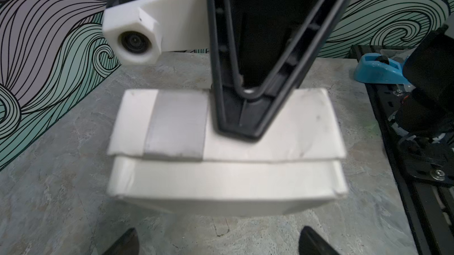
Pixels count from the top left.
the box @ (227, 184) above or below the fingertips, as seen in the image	above
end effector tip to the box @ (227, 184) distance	4.8 cm
